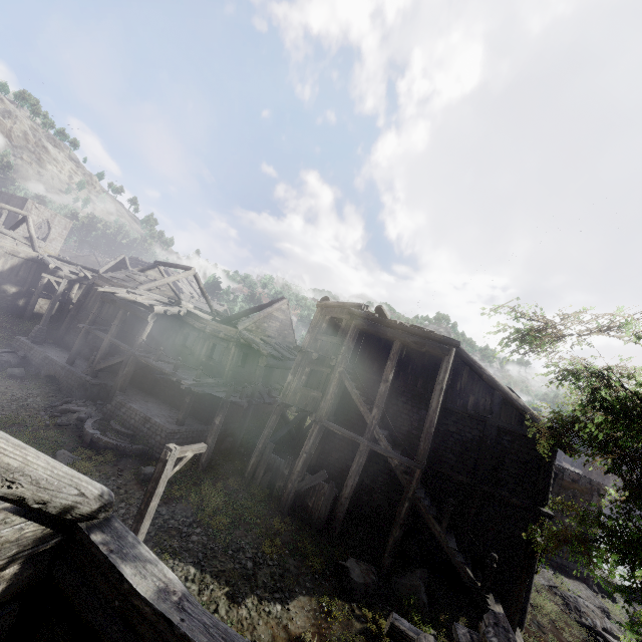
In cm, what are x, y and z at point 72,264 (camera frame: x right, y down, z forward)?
(-2396, -547, 3098)

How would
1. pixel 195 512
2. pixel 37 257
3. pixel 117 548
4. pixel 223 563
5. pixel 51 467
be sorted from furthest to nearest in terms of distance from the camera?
pixel 37 257 > pixel 195 512 > pixel 223 563 > pixel 117 548 > pixel 51 467

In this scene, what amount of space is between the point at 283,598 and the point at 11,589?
9.52m

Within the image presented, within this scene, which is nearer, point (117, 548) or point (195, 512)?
point (117, 548)

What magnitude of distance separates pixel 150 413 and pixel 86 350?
10499 millimetres

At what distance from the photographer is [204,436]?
17328mm

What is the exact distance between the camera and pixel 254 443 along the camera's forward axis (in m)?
18.3

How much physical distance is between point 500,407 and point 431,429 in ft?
12.9

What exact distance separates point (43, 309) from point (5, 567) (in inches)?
1320

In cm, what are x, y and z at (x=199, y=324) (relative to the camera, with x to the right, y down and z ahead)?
(-762, 22, 2006)

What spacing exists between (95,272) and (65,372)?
52.6 ft

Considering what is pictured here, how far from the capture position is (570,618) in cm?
1577

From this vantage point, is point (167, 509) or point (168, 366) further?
point (168, 366)

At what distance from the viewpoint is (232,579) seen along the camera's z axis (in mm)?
10328

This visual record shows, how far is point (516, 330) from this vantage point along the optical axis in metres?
7.98

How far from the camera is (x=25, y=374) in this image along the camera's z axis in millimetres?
19578

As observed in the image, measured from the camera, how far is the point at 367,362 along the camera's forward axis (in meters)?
17.3

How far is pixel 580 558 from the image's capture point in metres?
7.34

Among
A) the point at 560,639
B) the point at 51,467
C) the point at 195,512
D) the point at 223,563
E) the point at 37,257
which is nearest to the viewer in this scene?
the point at 51,467

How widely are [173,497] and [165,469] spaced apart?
6.54 metres

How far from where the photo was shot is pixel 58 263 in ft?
90.9

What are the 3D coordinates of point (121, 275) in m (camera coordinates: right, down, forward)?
(-15.65, -3.59, 25.23)

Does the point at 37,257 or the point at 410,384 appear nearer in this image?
the point at 410,384
